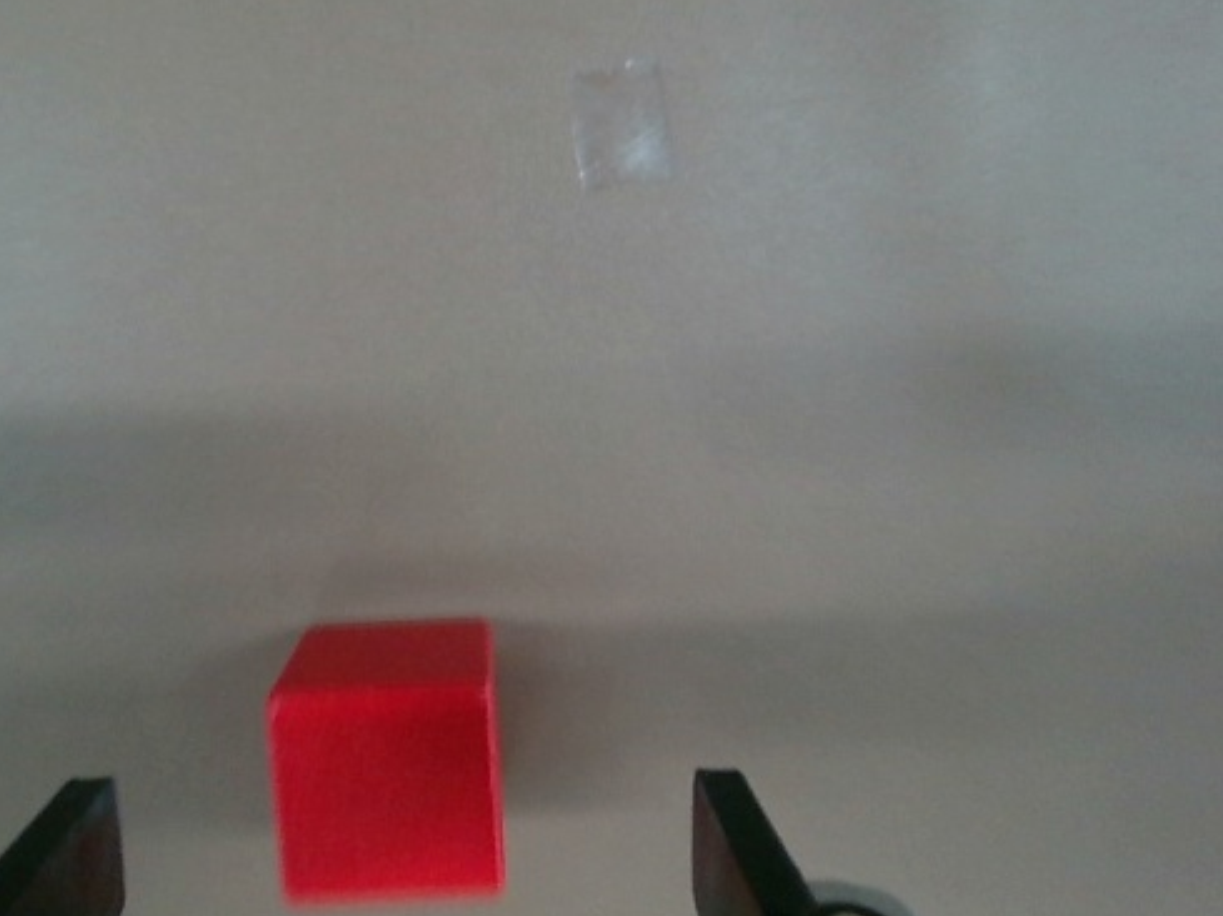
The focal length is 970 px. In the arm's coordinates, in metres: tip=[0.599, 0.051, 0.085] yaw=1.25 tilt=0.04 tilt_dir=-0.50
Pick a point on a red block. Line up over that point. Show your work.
Red block: pixel (383, 714)
Spot straight below the gripper: (427, 687)
Offset right in the picture ~ -0.010 m
Offset up in the picture ~ -0.005 m
Picture right, in the arm's axes = (cos(yaw), sin(yaw)) = (cos(1.25), sin(1.25)) = (0.315, 0.949)
Picture up, in the arm's axes = (-sin(yaw), cos(yaw)) = (-0.949, 0.315)
Move = offset right * picture right + offset up * picture up = -0.010 * (0.315, 0.949) + (-0.005) * (-0.949, 0.315) = (0.002, -0.011) m
Target = tip + move = (0.599, 0.051) + (0.002, -0.011) = (0.601, 0.040) m
Distance to move = sqrt(0.002**2 + (-0.011)**2) = 0.011 m
Lined up already (within 0.02 m)? 0.011 < 0.02, so yes
